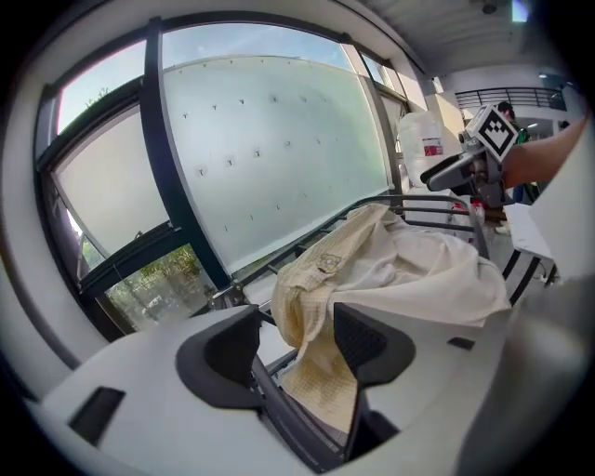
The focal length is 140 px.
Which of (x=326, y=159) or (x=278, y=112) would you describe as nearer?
(x=278, y=112)

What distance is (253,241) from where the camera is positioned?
0.761 metres

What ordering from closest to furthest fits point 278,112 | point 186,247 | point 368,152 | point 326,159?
point 186,247 → point 278,112 → point 326,159 → point 368,152

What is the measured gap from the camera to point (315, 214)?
91.6 cm

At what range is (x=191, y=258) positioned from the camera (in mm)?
618

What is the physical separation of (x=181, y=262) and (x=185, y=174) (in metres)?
0.447

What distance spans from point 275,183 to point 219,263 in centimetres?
50.9

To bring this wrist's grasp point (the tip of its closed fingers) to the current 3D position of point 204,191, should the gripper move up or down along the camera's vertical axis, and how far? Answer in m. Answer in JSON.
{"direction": "up", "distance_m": 0.278}

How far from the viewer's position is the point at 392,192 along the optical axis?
126.4cm

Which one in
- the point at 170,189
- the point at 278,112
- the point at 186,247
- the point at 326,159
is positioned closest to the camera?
the point at 170,189

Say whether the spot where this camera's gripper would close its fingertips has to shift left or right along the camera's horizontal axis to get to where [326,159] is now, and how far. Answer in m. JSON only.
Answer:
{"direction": "right", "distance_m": 0.189}

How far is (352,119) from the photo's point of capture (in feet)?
2.958

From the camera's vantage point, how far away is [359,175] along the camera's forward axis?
103.7cm

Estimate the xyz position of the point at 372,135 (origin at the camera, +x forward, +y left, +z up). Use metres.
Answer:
(1.036, -0.688, 0.940)

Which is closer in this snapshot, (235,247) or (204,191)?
(204,191)

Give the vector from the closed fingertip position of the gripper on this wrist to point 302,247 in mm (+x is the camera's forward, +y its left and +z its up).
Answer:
(300, -7, 22)

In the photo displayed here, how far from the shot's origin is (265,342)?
636mm

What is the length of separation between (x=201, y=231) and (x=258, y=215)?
1.011ft

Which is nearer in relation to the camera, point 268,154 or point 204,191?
point 204,191

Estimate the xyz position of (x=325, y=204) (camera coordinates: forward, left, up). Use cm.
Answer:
(93.9, -19.4, 22.1)

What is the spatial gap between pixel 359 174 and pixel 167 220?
1.285 meters

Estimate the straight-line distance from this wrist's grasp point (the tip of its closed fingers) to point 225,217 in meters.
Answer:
0.690

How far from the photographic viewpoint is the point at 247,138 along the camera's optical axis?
0.626 meters

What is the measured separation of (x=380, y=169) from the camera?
116.4 centimetres

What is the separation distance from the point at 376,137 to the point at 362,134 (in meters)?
0.227

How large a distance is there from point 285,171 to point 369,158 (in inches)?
32.44

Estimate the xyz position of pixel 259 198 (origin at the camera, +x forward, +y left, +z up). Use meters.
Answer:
(0.729, 0.204, 0.209)
